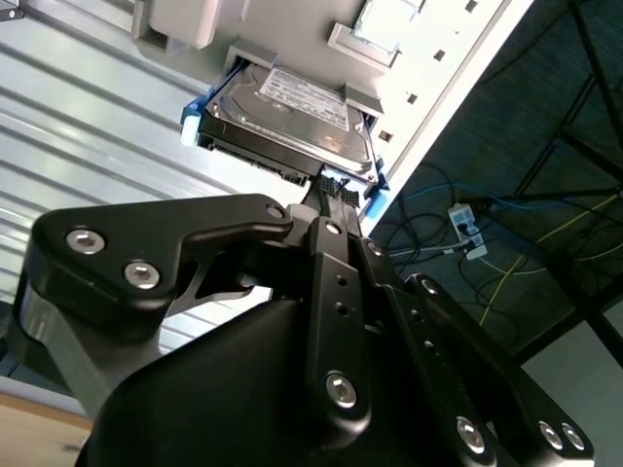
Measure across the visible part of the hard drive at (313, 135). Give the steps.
True span ≈ 9.7 cm
Opposite edges: (214, 96), (374, 159)
Span in pixels = √((374 − 214)² + (159 − 96)²) = 172 px
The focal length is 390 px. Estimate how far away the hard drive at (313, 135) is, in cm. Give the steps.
Depth = focal length × true span ÷ span in pixels = 390 × 9.7 ÷ 172 = 22.0 cm
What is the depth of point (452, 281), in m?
1.505
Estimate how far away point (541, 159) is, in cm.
119.4
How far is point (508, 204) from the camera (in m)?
1.254
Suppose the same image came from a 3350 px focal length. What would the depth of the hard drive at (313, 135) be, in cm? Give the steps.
Depth = focal length × true span ÷ span in pixels = 3350 × 9.7 ÷ 172 = 188.9 cm
